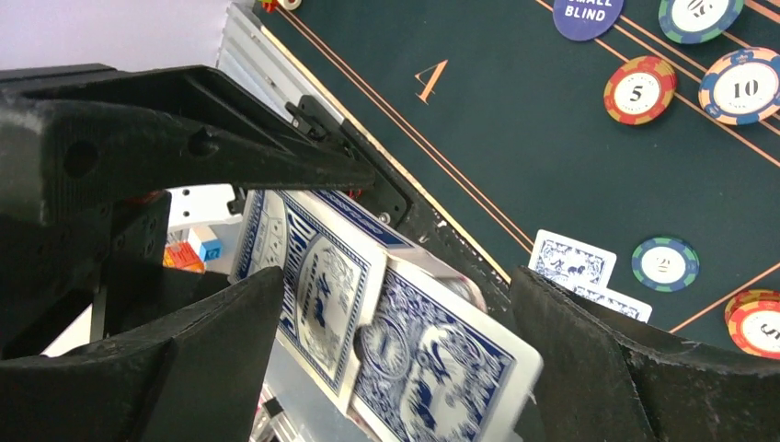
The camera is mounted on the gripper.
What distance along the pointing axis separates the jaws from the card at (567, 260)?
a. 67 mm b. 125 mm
b
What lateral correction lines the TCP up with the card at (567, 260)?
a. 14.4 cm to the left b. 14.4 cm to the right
b
